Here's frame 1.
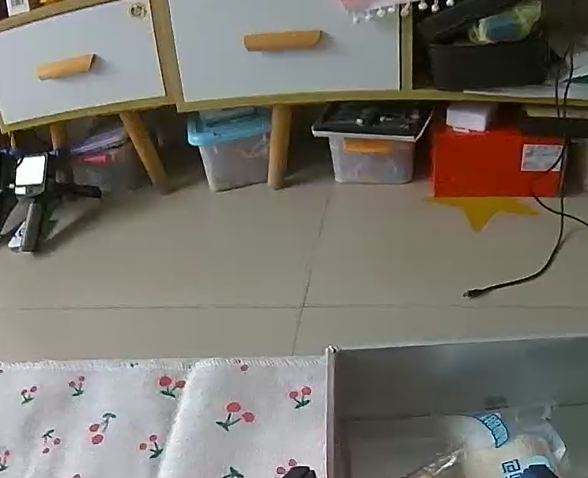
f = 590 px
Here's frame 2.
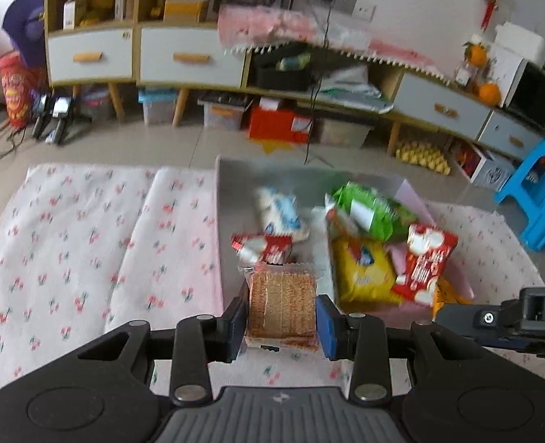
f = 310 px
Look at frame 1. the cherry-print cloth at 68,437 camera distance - 261 millimetres.
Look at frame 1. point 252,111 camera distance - 1037 millimetres.
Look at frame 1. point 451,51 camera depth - 836 millimetres.
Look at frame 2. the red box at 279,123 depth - 1067 millimetres.
